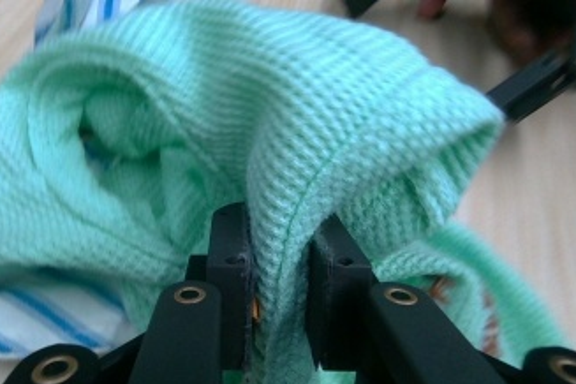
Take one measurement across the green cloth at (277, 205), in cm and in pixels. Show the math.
Physical size ≈ 18.5 cm
Edges: (4, 82), (556, 332)
Size in pixels = √((556 - 4)² + (332 - 82)²) = 606 px
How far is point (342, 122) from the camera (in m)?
0.09
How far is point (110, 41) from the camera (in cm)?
10.2
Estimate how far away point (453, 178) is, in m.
0.10
